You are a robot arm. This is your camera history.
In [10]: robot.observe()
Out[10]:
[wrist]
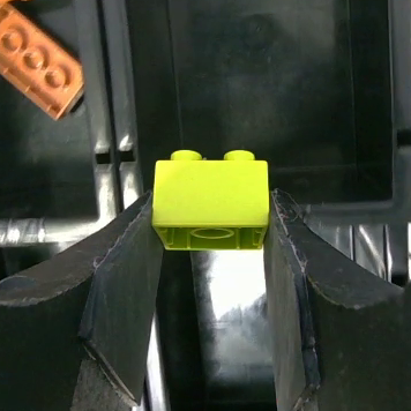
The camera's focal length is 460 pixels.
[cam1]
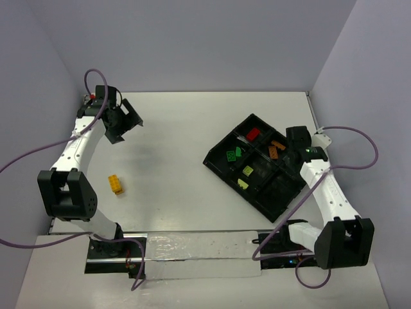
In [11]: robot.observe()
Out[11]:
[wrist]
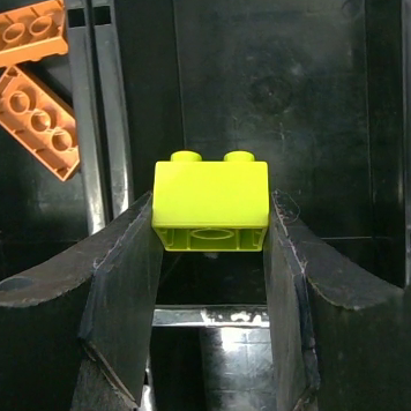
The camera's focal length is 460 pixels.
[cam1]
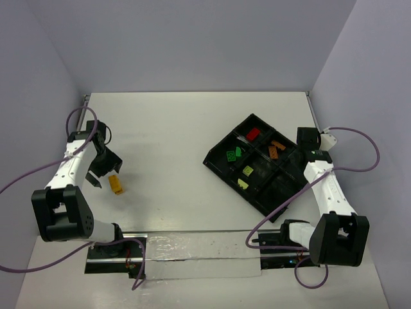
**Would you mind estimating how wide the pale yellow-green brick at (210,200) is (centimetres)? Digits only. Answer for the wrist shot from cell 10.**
3.1

